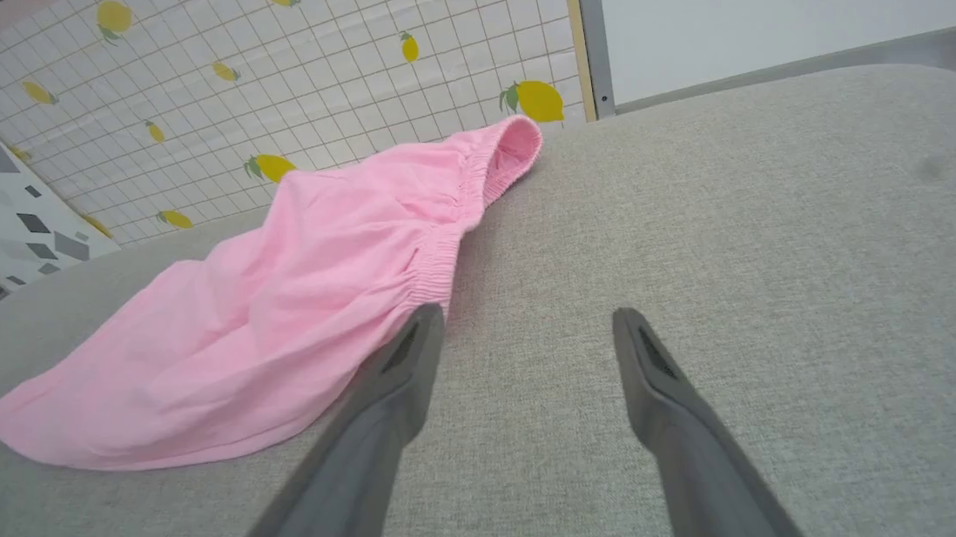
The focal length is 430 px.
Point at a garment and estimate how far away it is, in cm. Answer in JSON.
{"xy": [212, 368], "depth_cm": 20.5}
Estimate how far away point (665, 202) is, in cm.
25.3
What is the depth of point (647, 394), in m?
0.09
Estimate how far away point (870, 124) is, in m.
0.26
